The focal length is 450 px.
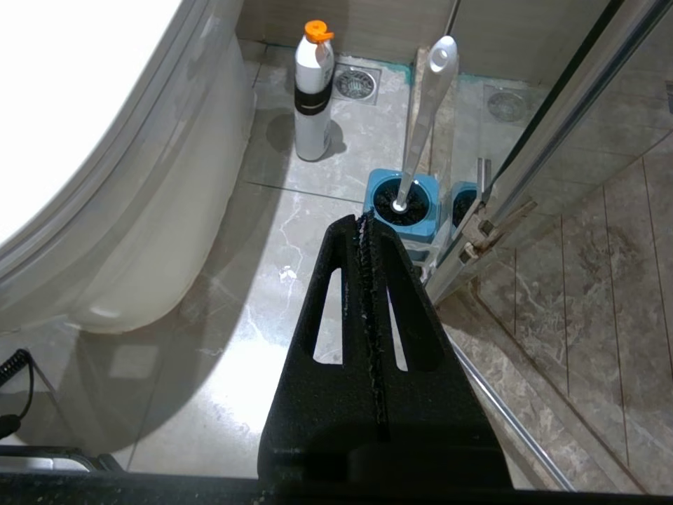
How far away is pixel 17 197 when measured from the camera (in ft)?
0.99

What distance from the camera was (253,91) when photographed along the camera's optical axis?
0.89 metres

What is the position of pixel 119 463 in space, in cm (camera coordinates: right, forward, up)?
(-31.5, 62.4, -30.5)

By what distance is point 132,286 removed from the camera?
0.60 metres

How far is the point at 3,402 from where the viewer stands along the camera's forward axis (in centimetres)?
64.5

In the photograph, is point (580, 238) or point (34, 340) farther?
point (580, 238)

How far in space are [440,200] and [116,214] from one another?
0.42 metres

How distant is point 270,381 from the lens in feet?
2.25

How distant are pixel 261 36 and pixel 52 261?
0.78m

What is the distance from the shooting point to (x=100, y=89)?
13.39 inches

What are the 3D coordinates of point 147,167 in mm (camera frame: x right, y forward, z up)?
(-176, 404, 78)

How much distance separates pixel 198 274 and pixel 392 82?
568 mm

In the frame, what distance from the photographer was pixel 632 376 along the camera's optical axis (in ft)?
2.33

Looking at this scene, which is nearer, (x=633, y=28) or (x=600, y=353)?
(x=633, y=28)

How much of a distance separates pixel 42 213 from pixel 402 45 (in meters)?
0.82

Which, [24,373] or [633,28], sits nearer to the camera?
[633,28]

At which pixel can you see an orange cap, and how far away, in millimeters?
(317,31), 614 millimeters

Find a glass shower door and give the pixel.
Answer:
(564, 112)

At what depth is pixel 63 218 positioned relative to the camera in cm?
32.7

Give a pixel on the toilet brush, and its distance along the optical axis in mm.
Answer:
[425,119], 464 mm
